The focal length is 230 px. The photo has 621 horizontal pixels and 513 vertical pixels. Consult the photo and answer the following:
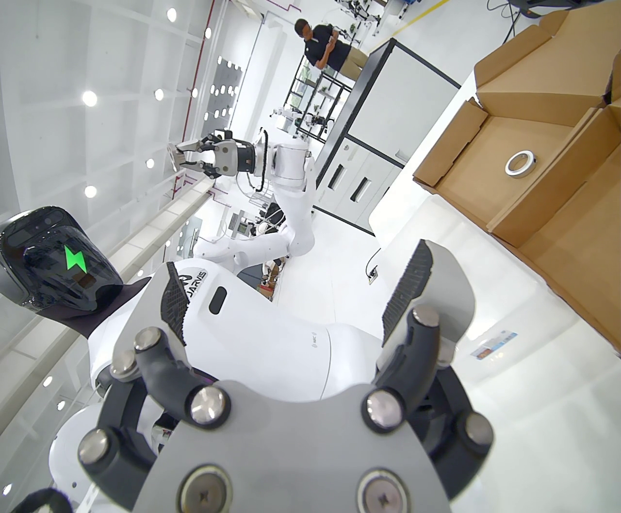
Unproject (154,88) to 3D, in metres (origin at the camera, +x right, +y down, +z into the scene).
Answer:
(-3.135, -3.540, 4.963)

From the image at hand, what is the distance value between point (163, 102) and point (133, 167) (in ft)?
5.51

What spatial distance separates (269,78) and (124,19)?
127.57 inches

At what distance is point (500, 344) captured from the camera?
326 mm

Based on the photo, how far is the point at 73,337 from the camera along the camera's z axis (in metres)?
4.18

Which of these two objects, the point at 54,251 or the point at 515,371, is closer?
the point at 515,371

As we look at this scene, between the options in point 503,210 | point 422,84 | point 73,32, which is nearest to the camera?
point 503,210

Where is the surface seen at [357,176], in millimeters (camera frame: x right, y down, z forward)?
(271, -338, 1065)

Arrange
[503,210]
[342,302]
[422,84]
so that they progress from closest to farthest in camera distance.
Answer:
[503,210]
[422,84]
[342,302]

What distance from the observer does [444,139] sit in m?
0.55

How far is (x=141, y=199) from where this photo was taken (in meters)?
5.88

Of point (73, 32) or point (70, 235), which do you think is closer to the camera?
point (70, 235)

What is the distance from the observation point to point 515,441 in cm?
26.2

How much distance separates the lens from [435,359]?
0.207ft

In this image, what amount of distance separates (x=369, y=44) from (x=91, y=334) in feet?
21.01

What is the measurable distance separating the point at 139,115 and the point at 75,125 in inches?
56.25

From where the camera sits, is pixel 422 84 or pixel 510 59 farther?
pixel 422 84

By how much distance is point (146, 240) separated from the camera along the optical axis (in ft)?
19.07

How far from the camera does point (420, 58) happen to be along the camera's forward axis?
815 millimetres

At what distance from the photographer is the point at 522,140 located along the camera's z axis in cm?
41.1

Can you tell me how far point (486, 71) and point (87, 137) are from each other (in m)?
5.72

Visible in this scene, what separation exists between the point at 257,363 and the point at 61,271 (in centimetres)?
39.6

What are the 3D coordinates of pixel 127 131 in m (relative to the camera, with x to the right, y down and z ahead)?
(-3.561, -2.469, 4.772)
